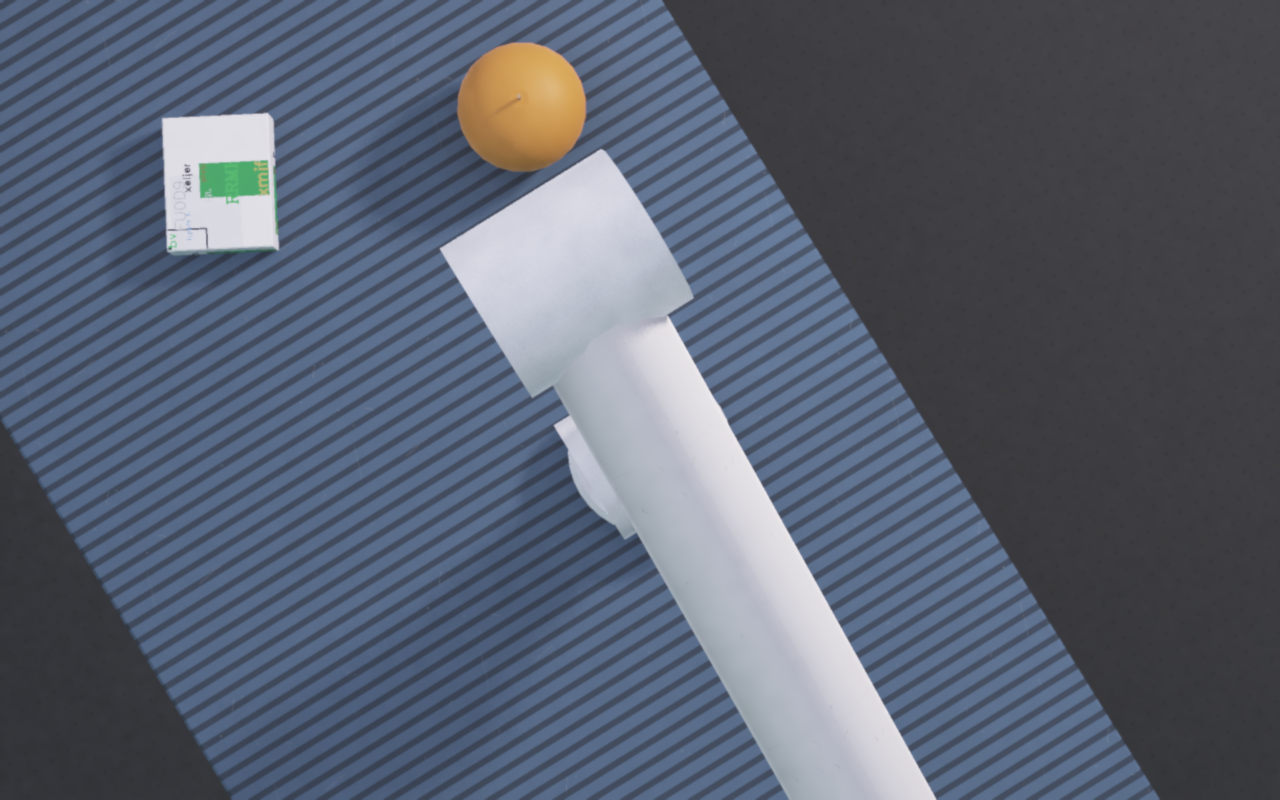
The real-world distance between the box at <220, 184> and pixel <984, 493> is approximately 3.0 ft.
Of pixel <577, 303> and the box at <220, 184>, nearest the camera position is pixel <577, 303>.
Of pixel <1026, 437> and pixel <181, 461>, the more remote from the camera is pixel <1026, 437>.
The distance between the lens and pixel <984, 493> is 8.5 ft.
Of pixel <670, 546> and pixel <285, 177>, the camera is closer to pixel <670, 546>.
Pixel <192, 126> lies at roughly 6.3 ft from the camera.
